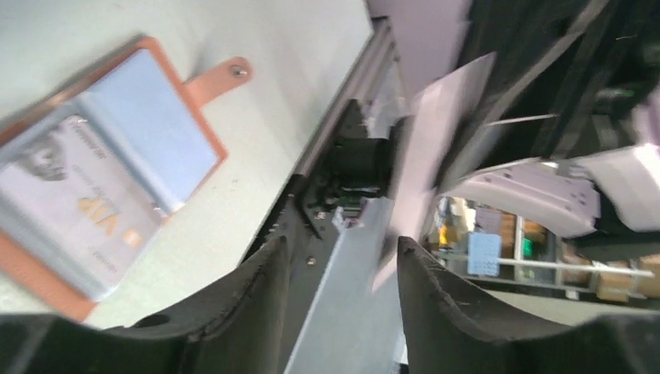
As for pixel column 84, row 127 and pixel column 414, row 15, the farther away is pixel column 414, row 15.
From the lens, pixel column 284, row 4 is about 411 millimeters away.
For pixel column 413, row 260 versus pixel column 616, row 19, the deeper object is pixel column 616, row 19.
The estimated depth of pixel column 15, row 263 from the camera is 203 millimeters.
Taking depth into account, pixel column 84, row 127 and pixel column 413, row 260 are 205 millimeters apart.
The distance between the lens and pixel column 20, row 111 is 208 millimeters.
